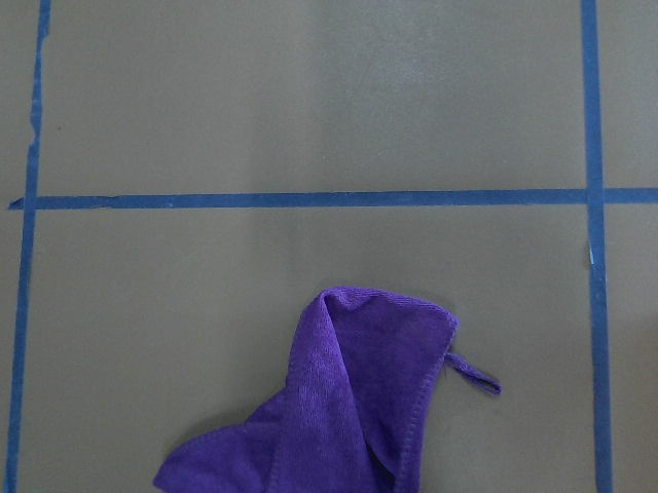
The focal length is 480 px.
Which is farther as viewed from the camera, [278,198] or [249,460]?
[278,198]

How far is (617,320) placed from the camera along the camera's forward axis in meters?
0.298

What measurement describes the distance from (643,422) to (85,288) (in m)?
0.383

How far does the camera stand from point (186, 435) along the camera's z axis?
329 millimetres

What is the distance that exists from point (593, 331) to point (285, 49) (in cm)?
28.1

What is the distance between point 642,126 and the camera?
0.305 meters

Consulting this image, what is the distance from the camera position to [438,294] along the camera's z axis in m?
0.314

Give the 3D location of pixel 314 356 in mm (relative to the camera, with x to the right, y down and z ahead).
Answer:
(-10, 69, 294)

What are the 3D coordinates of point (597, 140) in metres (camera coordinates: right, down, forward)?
(0.173, -0.068, 0.308)

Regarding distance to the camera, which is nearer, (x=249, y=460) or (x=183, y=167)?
(x=249, y=460)

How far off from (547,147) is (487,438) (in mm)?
192

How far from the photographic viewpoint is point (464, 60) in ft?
1.060

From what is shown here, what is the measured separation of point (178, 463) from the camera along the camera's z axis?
0.306 metres

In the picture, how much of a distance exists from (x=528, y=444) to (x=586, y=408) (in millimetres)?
42

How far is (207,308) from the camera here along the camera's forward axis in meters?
0.334

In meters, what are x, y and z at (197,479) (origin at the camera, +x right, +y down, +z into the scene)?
(-0.083, 0.148, 0.300)

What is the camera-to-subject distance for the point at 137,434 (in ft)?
1.092

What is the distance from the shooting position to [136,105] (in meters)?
0.352

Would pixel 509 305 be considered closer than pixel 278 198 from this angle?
Yes

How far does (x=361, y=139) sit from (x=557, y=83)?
5.27 inches

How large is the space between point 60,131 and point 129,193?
0.075m
